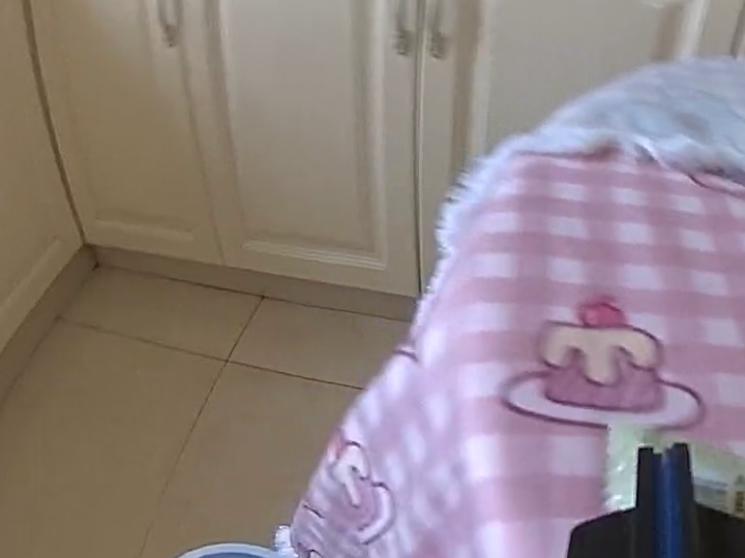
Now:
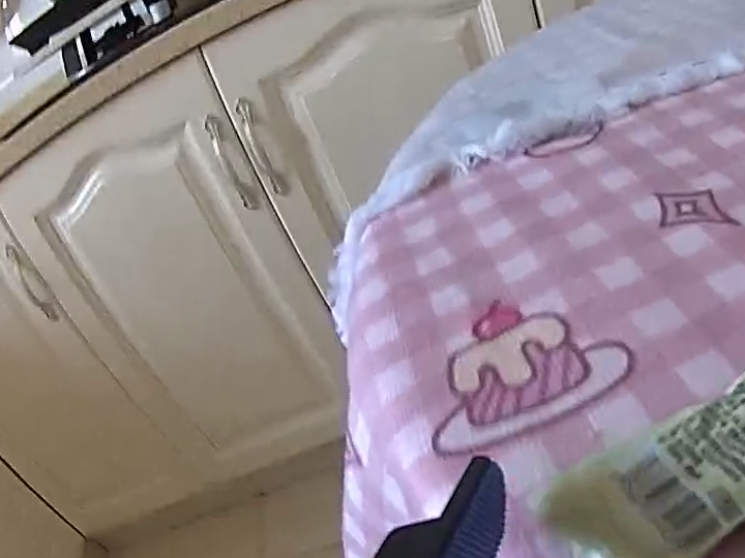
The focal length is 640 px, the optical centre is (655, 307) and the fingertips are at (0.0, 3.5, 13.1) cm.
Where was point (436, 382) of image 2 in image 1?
[526, 338]
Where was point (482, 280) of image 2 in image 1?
[604, 271]
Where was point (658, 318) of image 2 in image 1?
[736, 390]
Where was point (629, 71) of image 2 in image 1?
out of view
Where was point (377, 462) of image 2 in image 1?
[437, 374]
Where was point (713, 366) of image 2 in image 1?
out of view
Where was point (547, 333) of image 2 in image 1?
[640, 350]
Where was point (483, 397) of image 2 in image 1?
[563, 376]
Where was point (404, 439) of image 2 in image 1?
[475, 373]
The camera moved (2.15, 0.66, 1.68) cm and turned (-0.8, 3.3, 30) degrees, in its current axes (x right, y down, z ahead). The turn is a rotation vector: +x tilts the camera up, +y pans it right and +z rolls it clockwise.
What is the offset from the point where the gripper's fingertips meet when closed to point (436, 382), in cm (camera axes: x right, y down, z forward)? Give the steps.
Same point in image 1: (526, 338)
Lens distortion: too large to triangulate
Estimated depth ≈ 16.7 cm
Right of the camera ≈ -6.0 cm
Down from the camera ≈ 2.1 cm
Offset = (right, down, depth) − fingertips = (-6.0, 2.1, 16.7) − (0.0, 3.5, 13.1) = (-6.0, -1.4, 3.6) cm
Between the fingers? no
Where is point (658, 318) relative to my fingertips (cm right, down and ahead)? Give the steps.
Same point in image 1: (736, 390)
Lens distortion: small
With the camera's turn undone = (736, 390) rotated by (0.8, -3.3, -30) degrees = (728, 339)
Shift in x = 728 − 658 = 70 px
Pixels from centre = 728 − 655 = 73 px
Depth = (focal length × move right − pixels from centre × move ahead) / shift = (640 × 2.15 − 73 × 1.68) / 70 = (1376 − 122.64) / 70 = 1253.36 / 70 = 17.9 cm
Right of the camera = (x − centre x) × depth / focal length = (658 − 655) × 17.9 / 640 = 0.1 cm
Down from the camera = (y − centre y) × depth / focal length = (318 − 307) × 17.9 / 640 = 0.3 cm
Offset = (right, down, depth) − fingertips = (0.1, 0.3, 17.9) − (0.0, 3.5, 13.1) = (0.1, -3.2, 4.8) cm
Between the fingers? no
